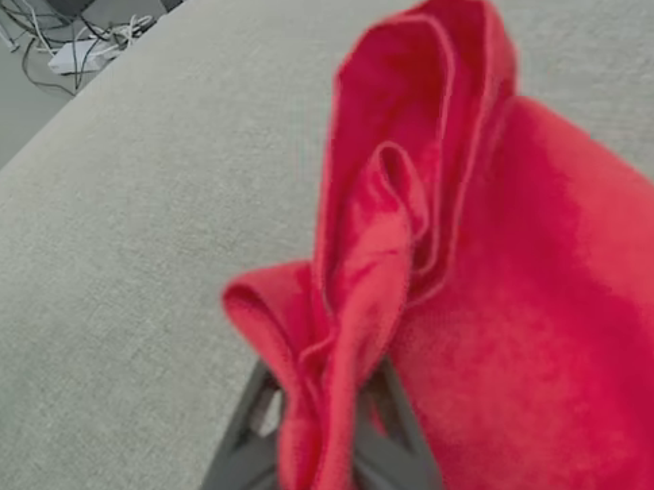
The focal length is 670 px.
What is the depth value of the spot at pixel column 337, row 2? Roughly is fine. 42 cm
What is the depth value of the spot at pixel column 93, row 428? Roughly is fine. 24 cm
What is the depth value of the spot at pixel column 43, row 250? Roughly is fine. 35 cm
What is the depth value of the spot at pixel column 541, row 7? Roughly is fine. 31 cm
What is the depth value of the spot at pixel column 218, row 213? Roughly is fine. 30 cm
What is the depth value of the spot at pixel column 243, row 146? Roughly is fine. 33 cm
